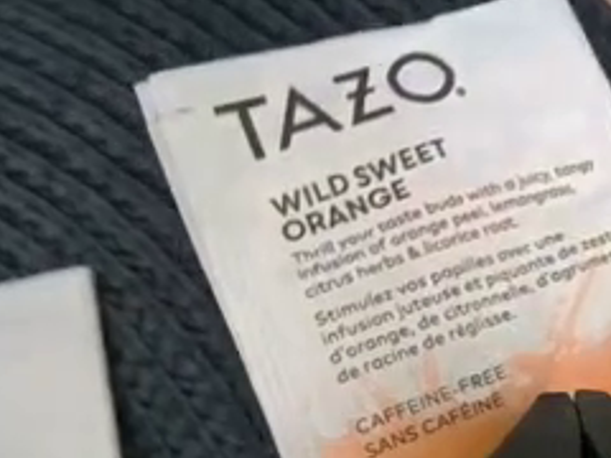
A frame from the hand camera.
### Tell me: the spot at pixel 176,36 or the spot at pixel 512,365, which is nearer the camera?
the spot at pixel 512,365

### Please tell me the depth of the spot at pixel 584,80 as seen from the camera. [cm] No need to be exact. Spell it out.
thirteen centimetres

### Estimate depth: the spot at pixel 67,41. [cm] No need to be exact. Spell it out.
fourteen centimetres

